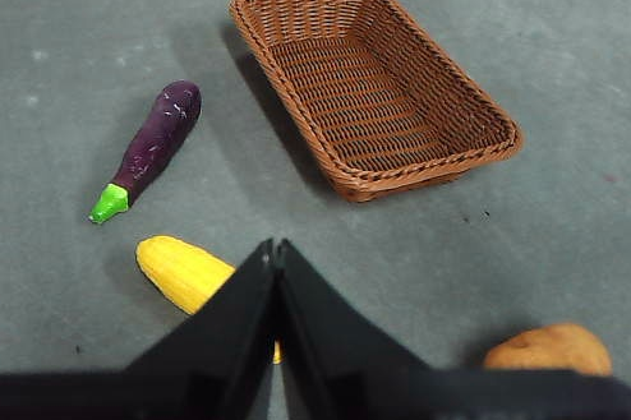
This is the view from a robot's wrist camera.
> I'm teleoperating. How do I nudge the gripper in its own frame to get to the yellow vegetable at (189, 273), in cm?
5.9 cm left, 15.4 cm down and 22.8 cm forward
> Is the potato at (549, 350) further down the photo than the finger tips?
yes
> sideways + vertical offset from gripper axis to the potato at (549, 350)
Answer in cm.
18.7 cm right and 20.2 cm down
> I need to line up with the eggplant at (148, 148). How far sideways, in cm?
10.6 cm left
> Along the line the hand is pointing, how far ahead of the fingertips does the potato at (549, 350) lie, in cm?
approximately 20.8 cm
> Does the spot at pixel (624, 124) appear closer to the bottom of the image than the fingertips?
no
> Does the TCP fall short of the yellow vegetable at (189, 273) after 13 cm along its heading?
yes
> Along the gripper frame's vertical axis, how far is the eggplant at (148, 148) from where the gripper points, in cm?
10.4 cm down
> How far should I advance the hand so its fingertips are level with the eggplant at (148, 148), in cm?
approximately 33.7 cm
